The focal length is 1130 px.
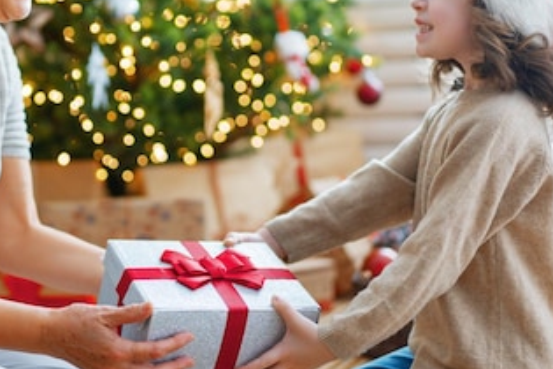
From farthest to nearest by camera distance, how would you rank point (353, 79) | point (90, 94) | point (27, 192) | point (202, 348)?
point (353, 79) > point (90, 94) > point (27, 192) > point (202, 348)

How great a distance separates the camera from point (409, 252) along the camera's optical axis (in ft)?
5.32

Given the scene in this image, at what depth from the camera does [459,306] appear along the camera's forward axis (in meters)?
1.71

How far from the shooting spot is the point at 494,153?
164 cm

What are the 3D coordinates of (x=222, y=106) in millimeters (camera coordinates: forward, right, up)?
(3178, -154, 221)

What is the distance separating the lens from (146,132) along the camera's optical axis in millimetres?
3023

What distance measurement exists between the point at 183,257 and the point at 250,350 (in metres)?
0.16

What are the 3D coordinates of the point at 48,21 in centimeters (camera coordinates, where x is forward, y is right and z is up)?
(313, -64, 46)

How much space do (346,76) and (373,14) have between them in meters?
0.39

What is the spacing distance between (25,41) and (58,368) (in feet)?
5.36

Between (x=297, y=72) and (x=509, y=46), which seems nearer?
(x=509, y=46)

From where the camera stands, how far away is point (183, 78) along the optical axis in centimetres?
309

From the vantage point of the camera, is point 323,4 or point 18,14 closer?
point 18,14

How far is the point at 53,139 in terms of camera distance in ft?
10.3

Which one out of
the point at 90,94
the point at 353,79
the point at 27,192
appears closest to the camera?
the point at 27,192

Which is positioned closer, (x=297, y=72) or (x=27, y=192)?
(x=27, y=192)

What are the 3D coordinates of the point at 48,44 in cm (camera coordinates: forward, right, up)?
(310, -64, 39)

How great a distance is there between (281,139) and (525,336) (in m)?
1.83

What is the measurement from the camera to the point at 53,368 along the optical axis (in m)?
1.69

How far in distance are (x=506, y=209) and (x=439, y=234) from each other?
127 millimetres

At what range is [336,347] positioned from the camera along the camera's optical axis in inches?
62.0

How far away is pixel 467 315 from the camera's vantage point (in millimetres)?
1703

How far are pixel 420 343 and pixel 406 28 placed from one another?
7.85ft
